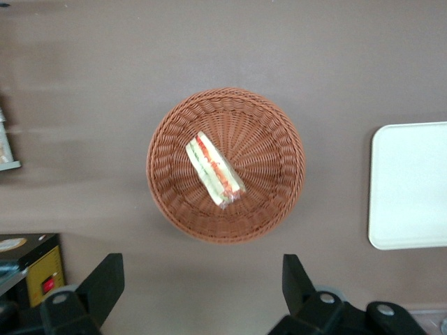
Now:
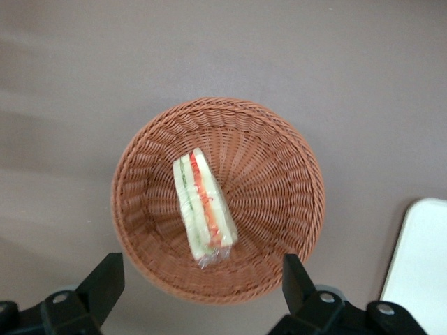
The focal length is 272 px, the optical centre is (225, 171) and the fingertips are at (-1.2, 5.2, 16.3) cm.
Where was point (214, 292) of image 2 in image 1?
[239, 234]
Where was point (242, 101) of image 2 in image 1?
[223, 88]
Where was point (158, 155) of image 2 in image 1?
[173, 144]
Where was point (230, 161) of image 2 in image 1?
[226, 135]
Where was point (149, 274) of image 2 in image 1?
[188, 231]
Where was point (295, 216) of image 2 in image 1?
[286, 164]
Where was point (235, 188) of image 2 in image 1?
[235, 154]
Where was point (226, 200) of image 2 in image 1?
[231, 164]
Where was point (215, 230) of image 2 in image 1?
[226, 182]
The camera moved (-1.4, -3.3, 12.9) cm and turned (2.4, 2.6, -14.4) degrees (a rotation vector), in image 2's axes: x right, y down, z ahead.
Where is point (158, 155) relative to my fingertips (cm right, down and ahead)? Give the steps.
Match in image 1: (173, 144)
Lens distortion: small, but there's too little parallax to triangulate reliably
Estimated depth ≈ 40.3 cm
Right of the camera = (x - centre x) × depth / focal length = (158 - 225) × 40.3 / 272 = -9.9 cm
Down from the camera = (y - centre y) × depth / focal length = (155 - 171) × 40.3 / 272 = -2.4 cm
Offset = (right, down, depth) - fingertips = (-9.9, -2.4, 40.3) - (-1.2, 5.2, 16.3) = (-8.7, -7.6, 24.0) cm
Between the fingers? no
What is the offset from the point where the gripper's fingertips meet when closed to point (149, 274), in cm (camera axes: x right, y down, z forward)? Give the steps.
Match in image 1: (188, 231)
Lens distortion: small
With the camera's turn undone = (188, 231) rotated by (-2.4, -2.6, 14.4) degrees = (160, 231)
Shift in y = 231 - 274 = -43 px
Pixels from centre = 231 - 171 = 60 px
Depth = (focal length × move down - pixels from centre × move ahead) / shift = (272 × (-3.3) - 60 × 12.9) / (-43) = (-897.6 - 774) / (-43) = -1671.6 / (-43) = 38.9 cm
Right of the camera ≈ -11.0 cm
Down from the camera ≈ 14.9 cm
Offset = (right, down, depth) - fingertips = (-11.0, 14.9, 38.9) - (-1.2, 5.2, 16.3) = (-9.8, 9.7, 22.6) cm
Between the fingers? no
